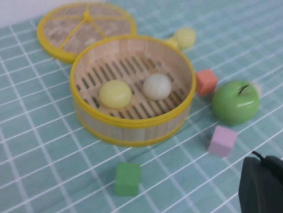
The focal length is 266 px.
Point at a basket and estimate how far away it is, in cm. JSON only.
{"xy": [132, 123], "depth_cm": 39.2}
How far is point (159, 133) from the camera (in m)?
0.430
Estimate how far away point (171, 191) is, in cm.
39.6
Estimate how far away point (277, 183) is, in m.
0.094
